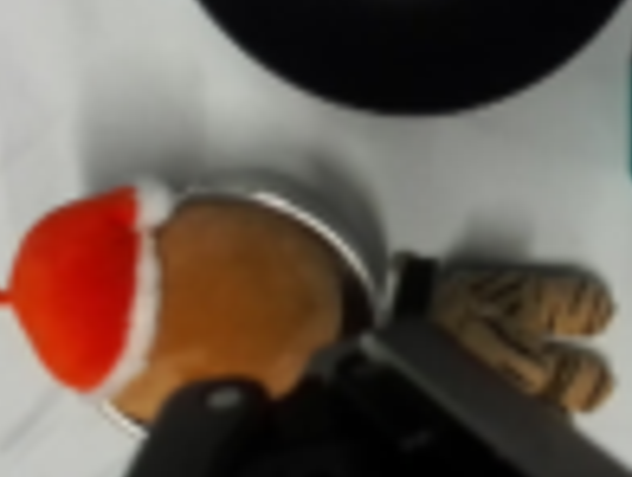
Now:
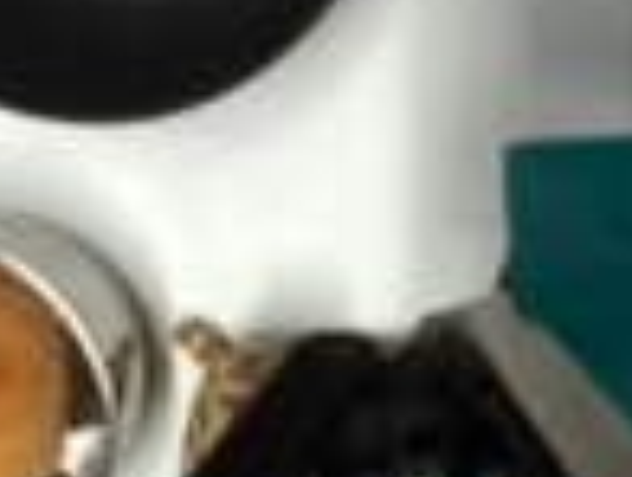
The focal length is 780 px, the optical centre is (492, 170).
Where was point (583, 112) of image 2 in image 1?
out of view
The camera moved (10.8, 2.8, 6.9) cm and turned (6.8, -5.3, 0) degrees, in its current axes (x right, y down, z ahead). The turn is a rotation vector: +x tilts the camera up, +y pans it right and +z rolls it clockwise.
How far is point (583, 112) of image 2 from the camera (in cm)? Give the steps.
Same point in image 1: out of view, so can't triangulate
Depth by eye ~ 27.6 cm
